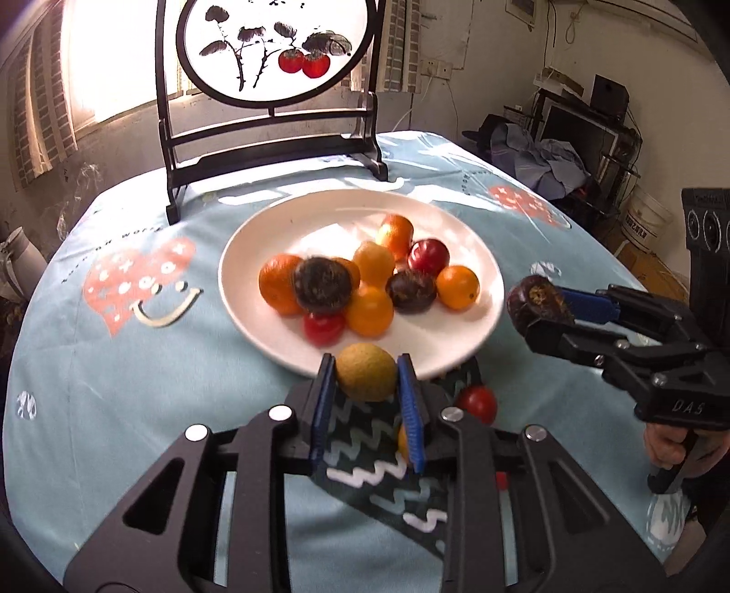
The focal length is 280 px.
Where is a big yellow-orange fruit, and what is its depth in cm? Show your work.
Position in the image: (376, 262)
Opposite edges: (354, 255), (392, 274)
Size in pixels = √((392 − 354)² + (274 − 255)²) = 42 px
Real size ≈ 3.6 cm
Depth = focal length × real size / size in pixels = 280 × 3.6 / 42 = 24.0 cm
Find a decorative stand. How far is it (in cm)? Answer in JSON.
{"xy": [277, 70], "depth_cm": 31.0}
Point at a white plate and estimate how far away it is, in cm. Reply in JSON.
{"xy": [323, 223], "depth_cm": 31.7}
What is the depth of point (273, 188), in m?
0.380
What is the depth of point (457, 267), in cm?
22.4
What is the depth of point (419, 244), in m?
0.250
